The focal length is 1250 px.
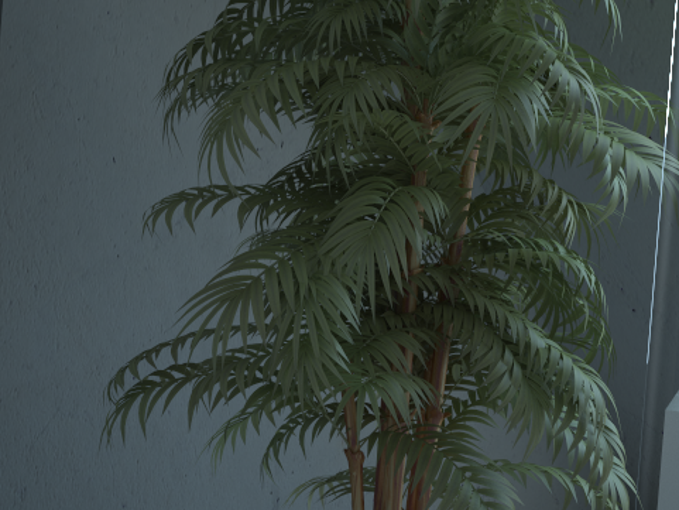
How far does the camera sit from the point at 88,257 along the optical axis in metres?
2.93

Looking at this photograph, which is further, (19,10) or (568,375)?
(19,10)

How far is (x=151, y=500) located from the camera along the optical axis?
3.08 m

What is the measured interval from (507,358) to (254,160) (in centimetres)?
137

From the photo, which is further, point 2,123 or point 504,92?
point 2,123

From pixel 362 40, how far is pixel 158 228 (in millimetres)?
1170

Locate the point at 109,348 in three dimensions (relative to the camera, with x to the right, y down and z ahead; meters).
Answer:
(-0.54, 0.22, 2.98)

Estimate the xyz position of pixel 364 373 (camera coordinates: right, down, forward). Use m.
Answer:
(0.04, 0.19, 1.99)

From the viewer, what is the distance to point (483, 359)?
193 cm

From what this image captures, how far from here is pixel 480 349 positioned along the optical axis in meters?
1.94

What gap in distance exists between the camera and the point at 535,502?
3826 mm

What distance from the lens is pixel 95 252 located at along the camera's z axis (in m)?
2.94

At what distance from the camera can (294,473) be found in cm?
331

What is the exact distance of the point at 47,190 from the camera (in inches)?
113

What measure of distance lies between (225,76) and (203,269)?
1.09 meters

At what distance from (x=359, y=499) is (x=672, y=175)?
1738 mm

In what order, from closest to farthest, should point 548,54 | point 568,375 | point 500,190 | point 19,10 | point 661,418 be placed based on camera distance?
point 661,418 → point 548,54 → point 568,375 → point 500,190 → point 19,10

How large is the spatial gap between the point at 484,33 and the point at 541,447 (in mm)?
2236

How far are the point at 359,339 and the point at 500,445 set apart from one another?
1.85 m

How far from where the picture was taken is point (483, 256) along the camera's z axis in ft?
6.96

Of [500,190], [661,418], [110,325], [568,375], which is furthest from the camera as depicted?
[110,325]

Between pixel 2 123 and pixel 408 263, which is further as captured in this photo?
pixel 2 123

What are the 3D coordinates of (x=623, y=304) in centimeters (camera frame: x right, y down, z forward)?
(78, 14, 343)
